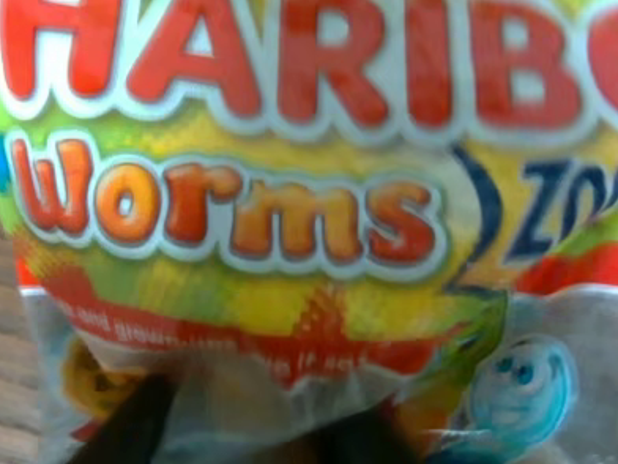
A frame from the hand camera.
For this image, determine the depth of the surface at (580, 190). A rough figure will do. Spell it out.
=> Three inches.
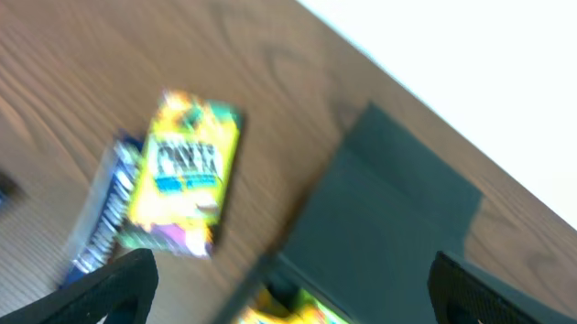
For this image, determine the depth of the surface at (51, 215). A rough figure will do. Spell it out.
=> Eleven inches.
